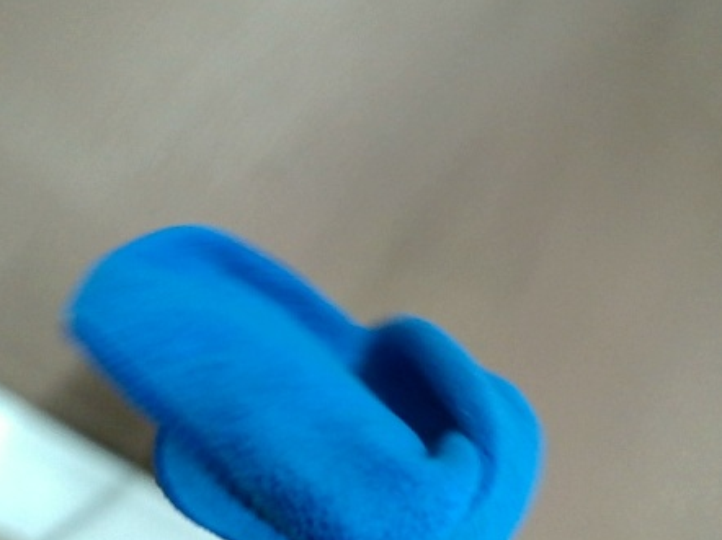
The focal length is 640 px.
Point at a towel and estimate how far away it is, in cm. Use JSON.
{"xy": [348, 447], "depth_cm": 10.9}
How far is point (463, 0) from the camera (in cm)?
44.6
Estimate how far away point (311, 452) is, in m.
0.109
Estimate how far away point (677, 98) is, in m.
0.533
